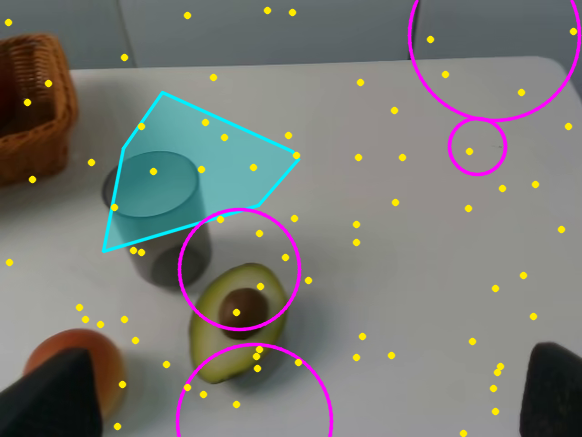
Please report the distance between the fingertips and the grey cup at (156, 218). 28.0 cm.
